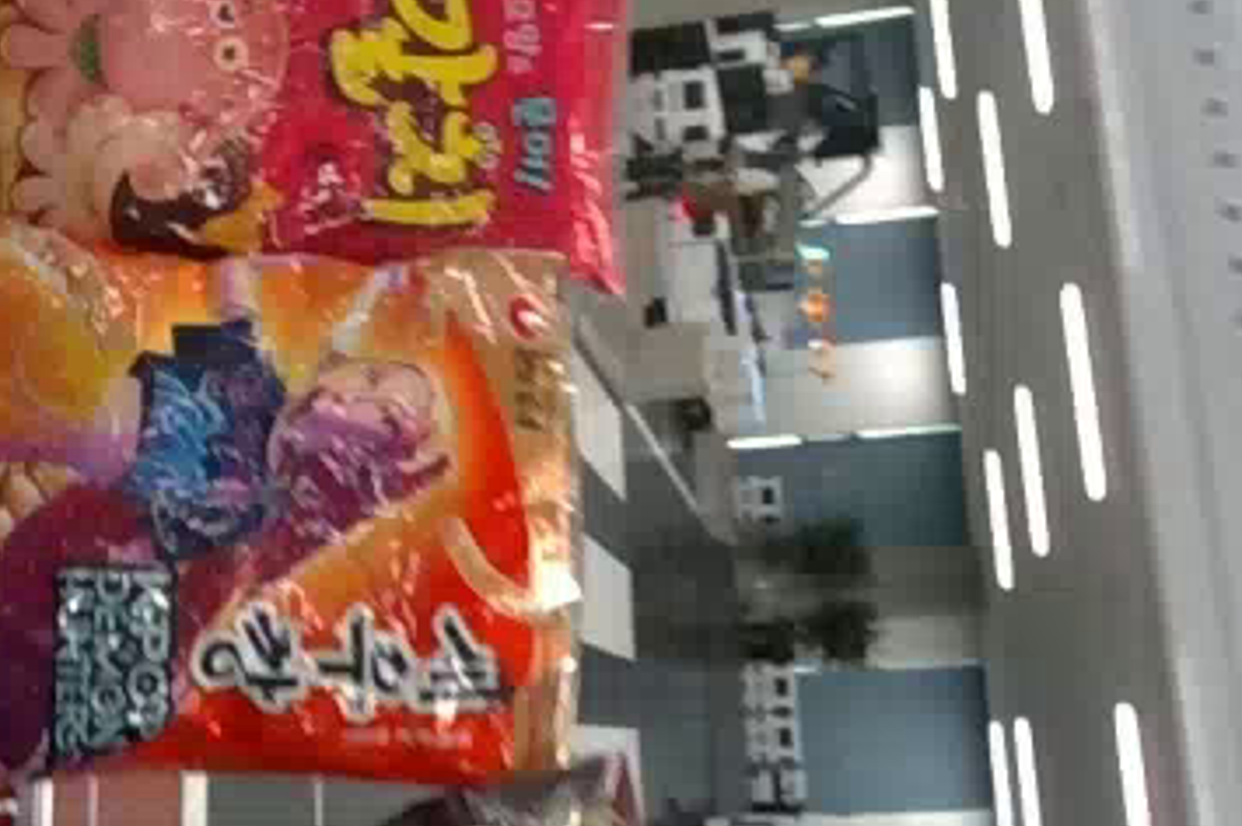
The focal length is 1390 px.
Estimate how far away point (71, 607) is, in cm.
35.0
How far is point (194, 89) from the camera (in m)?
0.40
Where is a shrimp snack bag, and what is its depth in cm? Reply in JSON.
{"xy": [236, 512], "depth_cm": 36.4}
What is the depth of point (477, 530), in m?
0.39
